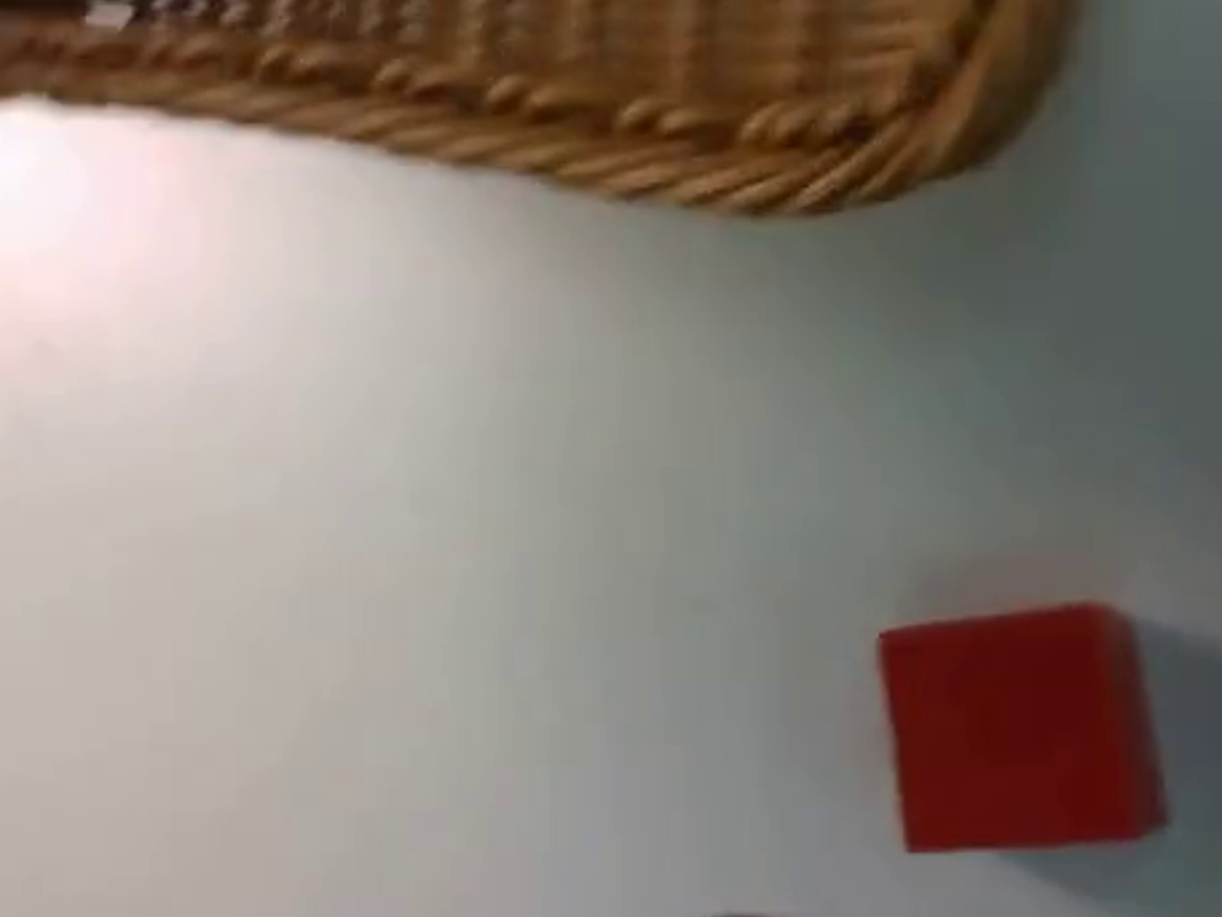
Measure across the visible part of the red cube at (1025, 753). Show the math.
True span ≈ 4.9 cm
Endpoints: (1006, 615), (1038, 846)
Apparent span = sqrt((1038 - 1006)^2 + (846 - 615)^2) = 233 px
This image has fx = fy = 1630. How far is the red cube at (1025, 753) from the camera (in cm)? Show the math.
Distance from the camera = focal length * true span / apparent span = 1630 * 4.9 / 233 = 34.3 cm
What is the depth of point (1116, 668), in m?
0.348
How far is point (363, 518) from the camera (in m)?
0.471
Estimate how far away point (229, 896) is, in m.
0.477
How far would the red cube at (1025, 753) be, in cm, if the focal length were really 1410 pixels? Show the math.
Distance from the camera = focal length * true span / apparent span = 1410 * 4.9 / 233 = 29.7 cm
